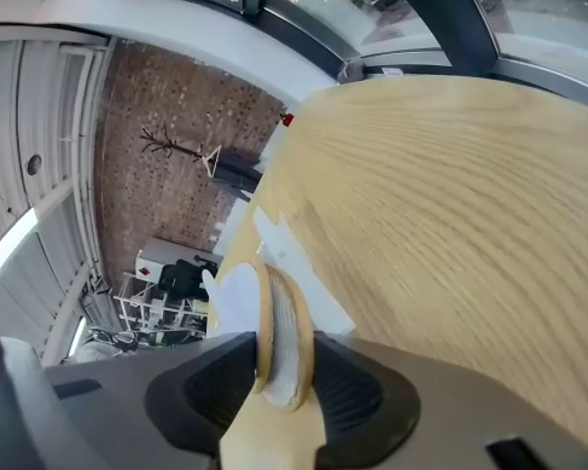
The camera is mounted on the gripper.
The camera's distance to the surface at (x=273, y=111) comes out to 2.0 metres.
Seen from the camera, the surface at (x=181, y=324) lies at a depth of 3.6 metres.
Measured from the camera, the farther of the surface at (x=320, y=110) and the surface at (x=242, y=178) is the surface at (x=242, y=178).
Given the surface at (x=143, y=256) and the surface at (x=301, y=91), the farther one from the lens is the surface at (x=143, y=256).
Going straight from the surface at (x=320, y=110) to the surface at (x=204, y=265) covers 2.5 metres.
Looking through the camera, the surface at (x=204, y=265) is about 2.3 metres away.
